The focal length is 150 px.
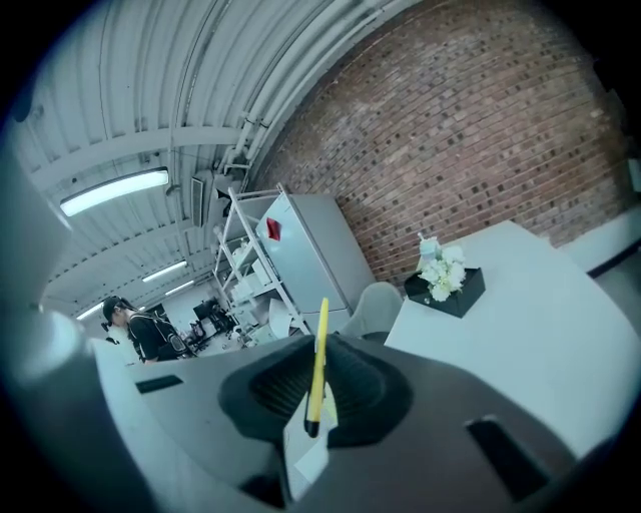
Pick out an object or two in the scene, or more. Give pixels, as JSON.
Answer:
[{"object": "utility knife", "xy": [319, 351]}]

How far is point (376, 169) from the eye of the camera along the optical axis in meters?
1.062

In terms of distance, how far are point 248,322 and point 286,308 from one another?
92.9 centimetres

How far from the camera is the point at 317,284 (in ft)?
3.340

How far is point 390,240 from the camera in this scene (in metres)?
1.212

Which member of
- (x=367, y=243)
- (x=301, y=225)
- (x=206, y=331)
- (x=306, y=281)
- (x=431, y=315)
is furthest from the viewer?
(x=206, y=331)

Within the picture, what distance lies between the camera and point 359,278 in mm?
1163

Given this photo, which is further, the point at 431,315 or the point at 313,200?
the point at 313,200

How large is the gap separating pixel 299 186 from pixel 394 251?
1.194 m

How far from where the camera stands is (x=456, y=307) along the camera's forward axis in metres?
0.318

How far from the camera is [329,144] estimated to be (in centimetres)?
119.8

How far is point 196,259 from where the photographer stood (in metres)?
3.846

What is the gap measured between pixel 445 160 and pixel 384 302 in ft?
3.350

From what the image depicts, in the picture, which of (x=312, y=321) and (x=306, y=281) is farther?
(x=312, y=321)

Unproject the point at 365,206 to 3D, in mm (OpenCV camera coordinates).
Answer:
(375, -453, 1239)

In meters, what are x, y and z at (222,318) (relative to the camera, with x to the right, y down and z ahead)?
(-3.346, 1.994, 4.432)

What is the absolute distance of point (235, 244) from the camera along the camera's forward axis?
216.8 centimetres

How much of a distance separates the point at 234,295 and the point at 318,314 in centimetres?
203.6
